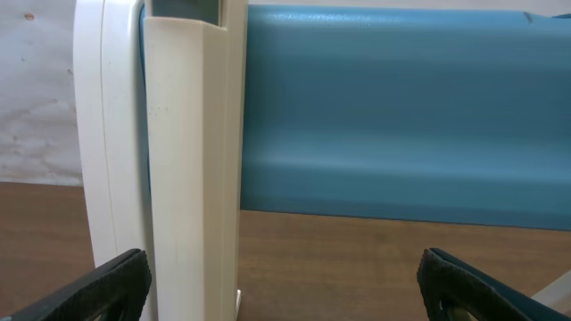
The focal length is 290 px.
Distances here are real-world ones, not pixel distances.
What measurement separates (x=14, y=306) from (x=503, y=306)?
1.373 feet

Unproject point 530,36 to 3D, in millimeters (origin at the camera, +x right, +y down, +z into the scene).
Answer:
(79, -41, 93)

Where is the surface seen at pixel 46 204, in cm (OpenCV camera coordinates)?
(-36.4, 6.5, 44.5)

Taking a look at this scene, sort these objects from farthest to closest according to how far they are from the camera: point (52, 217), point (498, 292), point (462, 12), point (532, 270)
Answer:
point (52, 217) → point (532, 270) → point (462, 12) → point (498, 292)

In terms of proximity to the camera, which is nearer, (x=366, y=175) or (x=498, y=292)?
(x=498, y=292)

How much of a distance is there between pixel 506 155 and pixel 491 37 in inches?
1.63

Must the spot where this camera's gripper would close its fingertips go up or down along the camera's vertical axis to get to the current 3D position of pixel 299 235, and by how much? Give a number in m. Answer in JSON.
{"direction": "down", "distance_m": 0.070}

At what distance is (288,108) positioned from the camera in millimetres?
109

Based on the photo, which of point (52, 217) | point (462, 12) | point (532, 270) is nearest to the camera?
point (462, 12)

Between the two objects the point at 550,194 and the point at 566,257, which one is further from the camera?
the point at 566,257

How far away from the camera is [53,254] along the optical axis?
14.19 inches

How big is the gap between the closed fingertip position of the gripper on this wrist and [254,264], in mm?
272

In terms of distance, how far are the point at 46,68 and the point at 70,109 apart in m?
0.06

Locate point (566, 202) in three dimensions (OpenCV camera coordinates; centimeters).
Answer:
(10.0, 1.4, 10.3)

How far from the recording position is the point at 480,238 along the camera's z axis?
39.5 cm

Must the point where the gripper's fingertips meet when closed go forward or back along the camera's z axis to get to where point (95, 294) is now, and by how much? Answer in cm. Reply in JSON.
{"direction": "back", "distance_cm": 2.8}

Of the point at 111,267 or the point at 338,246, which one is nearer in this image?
the point at 111,267

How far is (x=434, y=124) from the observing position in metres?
0.10

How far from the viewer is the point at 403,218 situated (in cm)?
11.0

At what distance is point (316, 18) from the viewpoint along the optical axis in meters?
0.10

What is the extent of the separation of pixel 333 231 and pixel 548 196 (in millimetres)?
314

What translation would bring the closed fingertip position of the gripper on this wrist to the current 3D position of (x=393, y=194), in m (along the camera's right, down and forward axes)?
(0.041, -0.018, 0.009)

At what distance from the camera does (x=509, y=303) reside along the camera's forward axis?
0.209ft

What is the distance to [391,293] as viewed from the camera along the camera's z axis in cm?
31.9

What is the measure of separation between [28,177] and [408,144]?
0.60 meters

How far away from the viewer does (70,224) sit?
16.11 inches

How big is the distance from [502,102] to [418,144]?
30 millimetres
